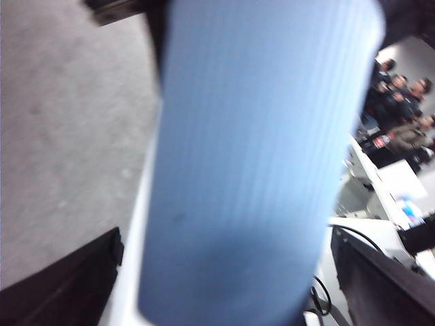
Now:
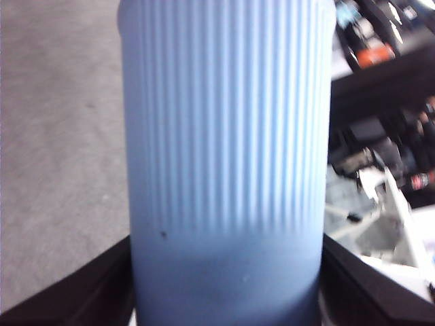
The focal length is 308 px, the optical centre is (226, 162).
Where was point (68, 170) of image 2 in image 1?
[18, 181]
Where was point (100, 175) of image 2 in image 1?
[54, 182]
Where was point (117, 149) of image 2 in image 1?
[69, 152]
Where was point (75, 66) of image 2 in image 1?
[9, 74]
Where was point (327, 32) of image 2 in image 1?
moved
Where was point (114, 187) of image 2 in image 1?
[71, 191]
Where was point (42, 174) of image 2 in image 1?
out of view
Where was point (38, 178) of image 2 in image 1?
out of view
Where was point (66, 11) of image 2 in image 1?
out of view
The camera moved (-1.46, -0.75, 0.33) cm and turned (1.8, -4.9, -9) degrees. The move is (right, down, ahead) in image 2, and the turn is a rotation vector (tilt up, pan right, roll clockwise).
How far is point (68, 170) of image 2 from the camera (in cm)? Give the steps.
Same point in image 1: (18, 181)
Lens distortion: small
Corrected for the turn = (18, 181) rotated by (-1.8, 4.9, 9) degrees = (53, 160)
Disparity in x = 53 - 68 = -15 px
Pixels from centre = 53 - 226 = -173 px
Depth = (focal length * move right - pixels from centre * move ahead) / disparity = (308 * (-1.46) - (-173) * 0.33) / (-15) = (-449.68 - (-57.09)) / (-15) = -392.59 / (-15) = 26.2 cm
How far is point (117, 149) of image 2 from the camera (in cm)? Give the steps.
Same point in image 1: (69, 152)
Lens distortion: small
Corrected for the turn = (69, 152) rotated by (-1.8, 4.9, 9) degrees = (104, 140)
Disparity in x = 104 - 117 = -13 px
Pixels from centre = 104 - 226 = -122 px
Depth = (focal length * move right - pixels from centre * move ahead) / disparity = (308 * (-1.46) - (-122) * 0.33) / (-13) = (-449.68 - (-40.26)) / (-13) = -409.42 / (-13) = 31.5 cm
